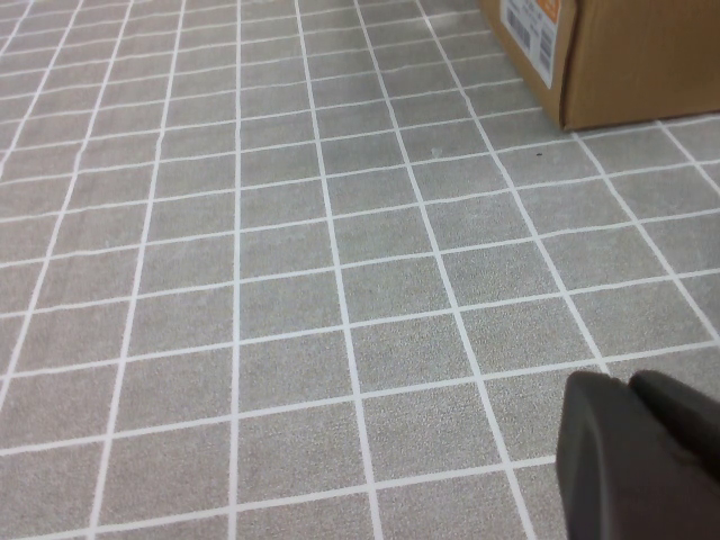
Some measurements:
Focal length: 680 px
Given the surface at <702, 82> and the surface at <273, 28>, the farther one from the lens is the surface at <273, 28>.
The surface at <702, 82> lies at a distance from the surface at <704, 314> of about 6.3 inches.
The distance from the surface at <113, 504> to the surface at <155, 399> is 1.8 inches.
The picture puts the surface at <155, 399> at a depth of 10.9 inches.
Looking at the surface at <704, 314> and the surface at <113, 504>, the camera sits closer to the surface at <113, 504>.
